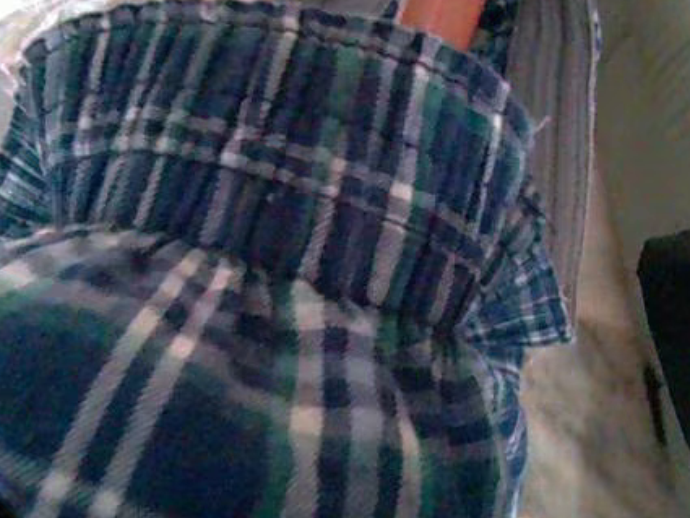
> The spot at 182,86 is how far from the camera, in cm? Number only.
7.6
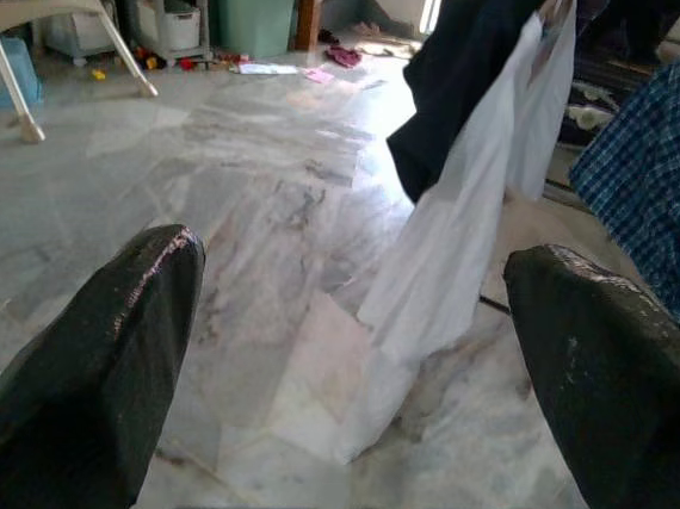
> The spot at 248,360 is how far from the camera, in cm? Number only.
100.5
